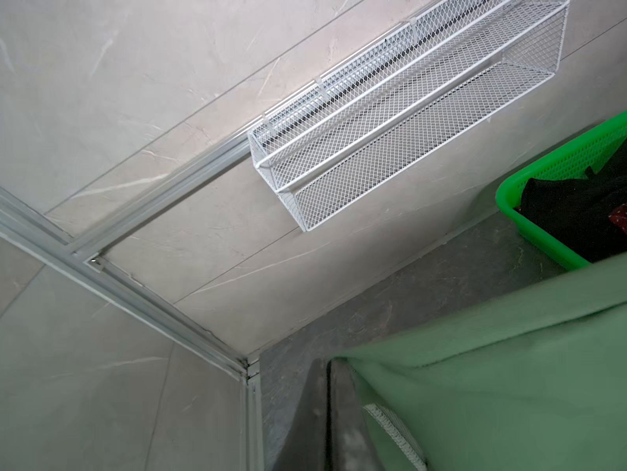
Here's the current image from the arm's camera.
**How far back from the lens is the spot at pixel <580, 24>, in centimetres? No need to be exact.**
44 centimetres.

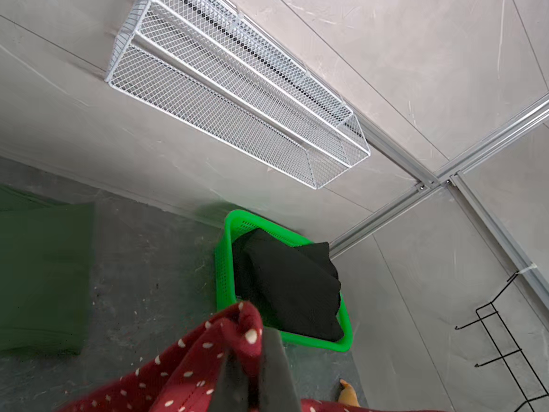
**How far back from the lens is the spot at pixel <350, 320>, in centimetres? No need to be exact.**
104 centimetres.

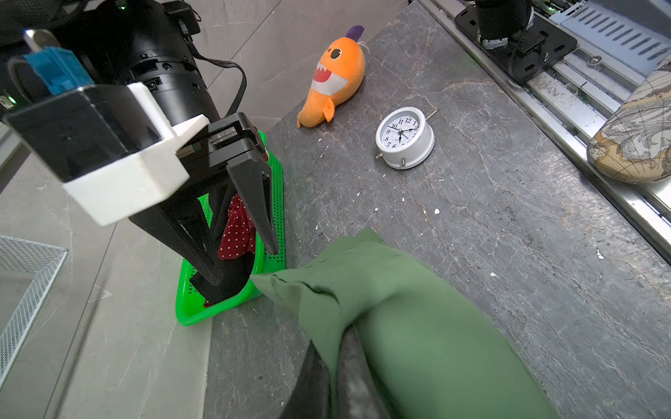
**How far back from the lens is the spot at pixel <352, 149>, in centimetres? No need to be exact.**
48 centimetres.

